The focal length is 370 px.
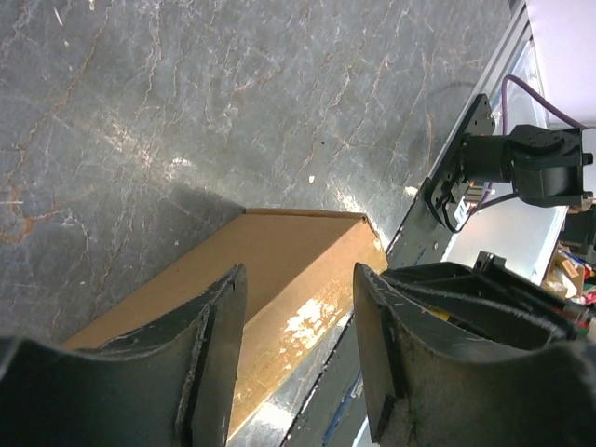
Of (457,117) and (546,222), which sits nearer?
(457,117)

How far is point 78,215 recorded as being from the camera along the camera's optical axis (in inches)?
8.52

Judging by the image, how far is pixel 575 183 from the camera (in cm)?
39.2

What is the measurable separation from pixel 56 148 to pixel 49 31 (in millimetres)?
62

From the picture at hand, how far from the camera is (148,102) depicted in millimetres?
233

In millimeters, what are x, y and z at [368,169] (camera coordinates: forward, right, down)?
(388, 68, -59)

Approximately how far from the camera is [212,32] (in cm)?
25.5

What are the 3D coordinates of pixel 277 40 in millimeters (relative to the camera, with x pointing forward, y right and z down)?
(290, -21, -147)

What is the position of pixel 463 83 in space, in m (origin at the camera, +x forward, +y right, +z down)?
(0.496, 0.218, -0.193)

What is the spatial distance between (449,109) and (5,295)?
0.494m

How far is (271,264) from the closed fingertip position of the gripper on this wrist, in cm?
4.8

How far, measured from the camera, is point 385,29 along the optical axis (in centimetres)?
37.4

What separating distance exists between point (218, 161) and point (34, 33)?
4.91 inches

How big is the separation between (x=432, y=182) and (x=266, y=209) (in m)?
0.282

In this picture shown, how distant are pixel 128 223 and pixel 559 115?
1.441 ft

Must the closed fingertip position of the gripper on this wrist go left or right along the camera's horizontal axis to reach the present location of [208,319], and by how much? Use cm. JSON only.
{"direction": "left", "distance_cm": 2.1}

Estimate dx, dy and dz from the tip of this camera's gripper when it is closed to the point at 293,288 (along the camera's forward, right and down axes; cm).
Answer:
(2.1, -0.2, 1.0)

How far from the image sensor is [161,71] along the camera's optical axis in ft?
0.774

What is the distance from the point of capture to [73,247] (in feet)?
0.712

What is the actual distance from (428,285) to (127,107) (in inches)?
8.91

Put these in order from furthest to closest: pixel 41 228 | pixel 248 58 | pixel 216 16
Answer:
pixel 248 58 > pixel 216 16 > pixel 41 228

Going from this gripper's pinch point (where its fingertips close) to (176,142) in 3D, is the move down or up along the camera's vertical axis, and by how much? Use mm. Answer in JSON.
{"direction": "up", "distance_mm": 76}

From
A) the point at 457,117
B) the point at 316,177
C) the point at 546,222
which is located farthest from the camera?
the point at 546,222

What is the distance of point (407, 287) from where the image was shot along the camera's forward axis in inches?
9.36

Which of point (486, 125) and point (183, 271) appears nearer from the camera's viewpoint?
point (183, 271)

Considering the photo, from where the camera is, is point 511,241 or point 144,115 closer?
point 144,115

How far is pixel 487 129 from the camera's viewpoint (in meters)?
0.539
